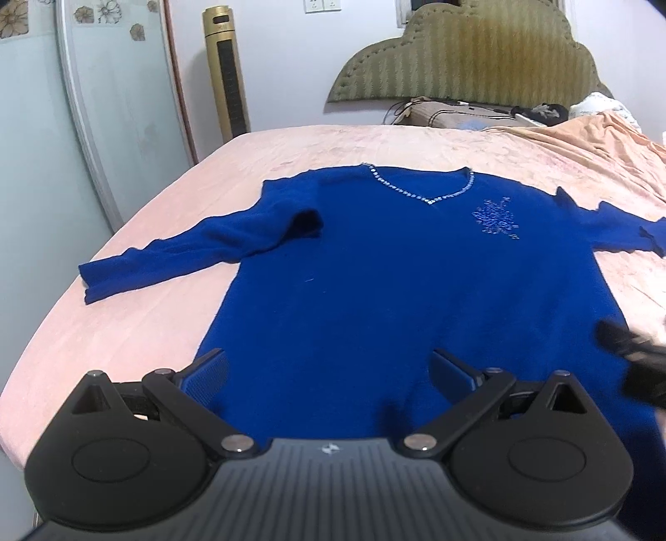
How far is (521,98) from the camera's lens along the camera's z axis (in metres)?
1.224

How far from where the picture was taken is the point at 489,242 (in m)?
0.310

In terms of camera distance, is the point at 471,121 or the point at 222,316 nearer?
the point at 222,316

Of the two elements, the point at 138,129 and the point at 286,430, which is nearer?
the point at 286,430

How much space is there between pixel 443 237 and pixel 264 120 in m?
1.486

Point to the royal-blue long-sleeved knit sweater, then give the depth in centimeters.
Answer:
(399, 283), 27.5 centimeters

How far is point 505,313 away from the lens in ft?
0.758

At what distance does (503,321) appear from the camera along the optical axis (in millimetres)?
225

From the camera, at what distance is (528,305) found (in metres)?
0.232

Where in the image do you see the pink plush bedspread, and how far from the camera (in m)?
(137, 333), 0.250 m

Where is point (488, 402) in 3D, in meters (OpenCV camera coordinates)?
(0.043, 0.035, 0.073)

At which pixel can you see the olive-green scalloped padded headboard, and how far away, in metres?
(470, 58), 1.155 metres

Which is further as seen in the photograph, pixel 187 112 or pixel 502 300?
pixel 187 112

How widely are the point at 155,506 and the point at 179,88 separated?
158.1cm

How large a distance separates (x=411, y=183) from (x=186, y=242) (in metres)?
0.321

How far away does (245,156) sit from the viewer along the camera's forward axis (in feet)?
2.070

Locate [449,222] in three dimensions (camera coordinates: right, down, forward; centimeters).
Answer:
(13.7, -6.0, 34.6)

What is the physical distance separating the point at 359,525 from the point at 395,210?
14.25 inches

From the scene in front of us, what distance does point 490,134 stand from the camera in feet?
2.281

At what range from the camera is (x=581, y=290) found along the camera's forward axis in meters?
0.227
